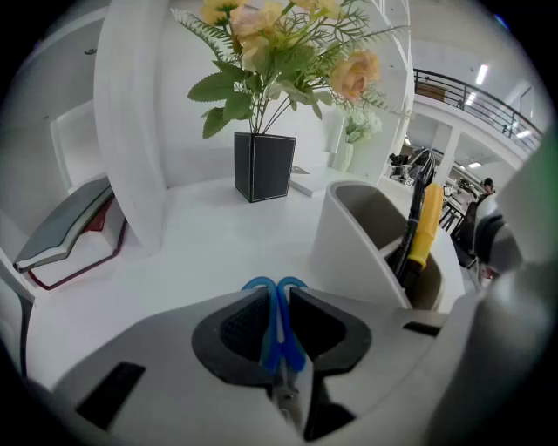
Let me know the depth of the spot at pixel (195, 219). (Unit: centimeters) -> ~18.7 centimetres.
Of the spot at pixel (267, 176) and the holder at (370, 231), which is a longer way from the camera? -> The spot at pixel (267, 176).
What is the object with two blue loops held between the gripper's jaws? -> A pair of scissors.
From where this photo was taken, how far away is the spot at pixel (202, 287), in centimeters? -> ~11.0 centimetres.
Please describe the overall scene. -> A gripper is positioned over a white surface that holds a dark pot of artificial-looking flowers, a container with long-handled items, and some books on the left. White shelving or partitions stand around the surface. In the background on the right, there is a large indoor space with an upper-level railing and ceiling lights.
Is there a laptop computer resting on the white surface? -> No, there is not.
